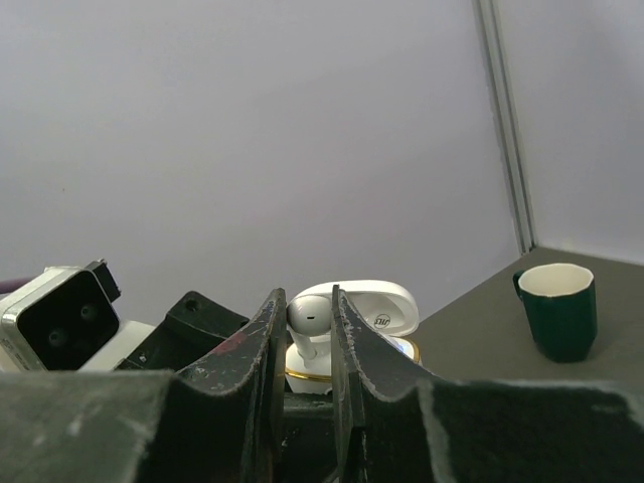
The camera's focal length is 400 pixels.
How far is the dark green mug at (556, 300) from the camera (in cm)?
52.7
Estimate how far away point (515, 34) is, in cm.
70.5
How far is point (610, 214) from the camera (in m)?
0.694
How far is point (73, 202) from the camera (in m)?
0.498
